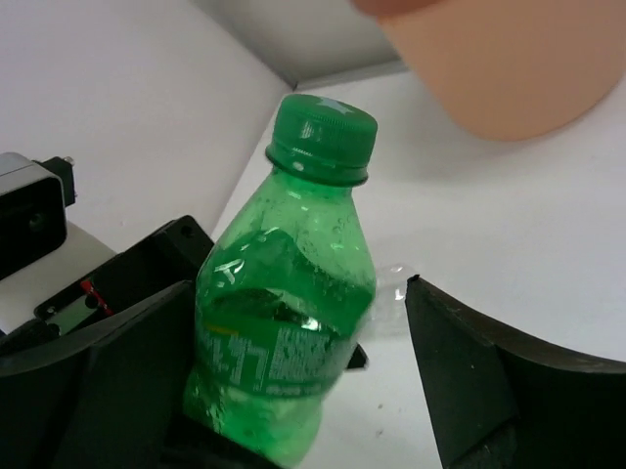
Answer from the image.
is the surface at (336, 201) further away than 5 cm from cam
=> Yes.
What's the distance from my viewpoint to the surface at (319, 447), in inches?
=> 17.7 in.
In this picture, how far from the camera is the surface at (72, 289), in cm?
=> 17.3 cm.
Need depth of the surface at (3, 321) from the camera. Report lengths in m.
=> 0.155 m.
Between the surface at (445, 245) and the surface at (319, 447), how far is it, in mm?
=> 279 mm.
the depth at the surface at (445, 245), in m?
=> 0.455 m.
